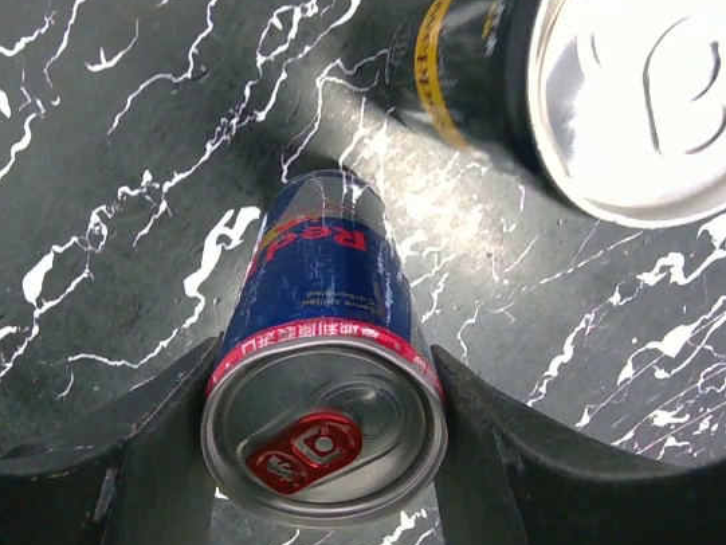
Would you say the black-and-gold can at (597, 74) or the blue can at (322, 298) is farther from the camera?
blue can
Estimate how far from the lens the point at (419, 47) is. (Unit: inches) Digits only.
6.2
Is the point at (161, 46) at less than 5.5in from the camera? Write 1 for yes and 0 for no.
0
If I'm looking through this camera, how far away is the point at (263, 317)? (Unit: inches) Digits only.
4.3
